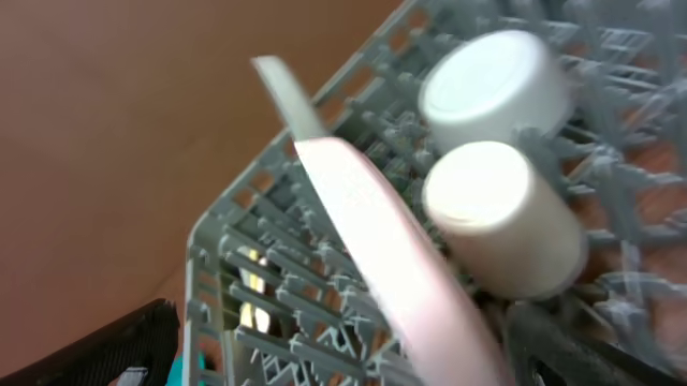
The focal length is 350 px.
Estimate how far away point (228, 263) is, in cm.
46.8
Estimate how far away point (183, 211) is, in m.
0.642
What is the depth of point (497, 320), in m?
0.229
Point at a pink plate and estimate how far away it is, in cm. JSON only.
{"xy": [365, 214], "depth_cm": 17.4}
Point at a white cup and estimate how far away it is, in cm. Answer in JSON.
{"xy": [505, 214], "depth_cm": 16.5}
